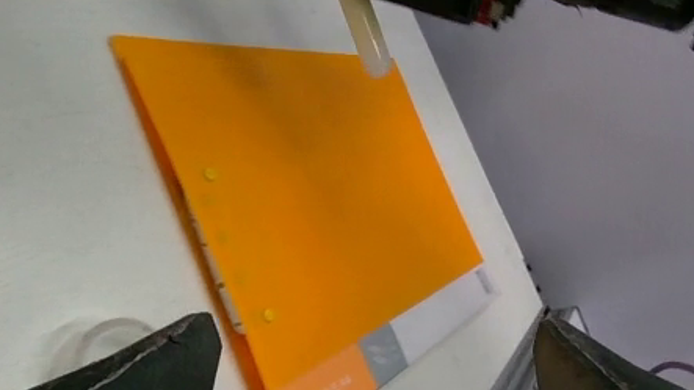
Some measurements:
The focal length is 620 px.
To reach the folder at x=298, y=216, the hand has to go left.
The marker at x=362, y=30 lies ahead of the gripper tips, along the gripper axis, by 23.2 centimetres.
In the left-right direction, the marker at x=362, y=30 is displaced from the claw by 1.5 centimetres left.
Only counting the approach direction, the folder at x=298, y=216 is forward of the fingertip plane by 19.6 centimetres.
